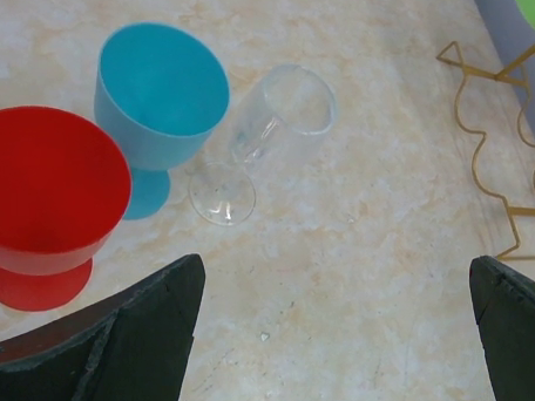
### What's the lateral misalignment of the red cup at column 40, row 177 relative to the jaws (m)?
0.180 m to the left.

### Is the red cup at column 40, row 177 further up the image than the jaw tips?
Yes.

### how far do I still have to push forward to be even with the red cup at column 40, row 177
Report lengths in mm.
Approx. 107 mm.

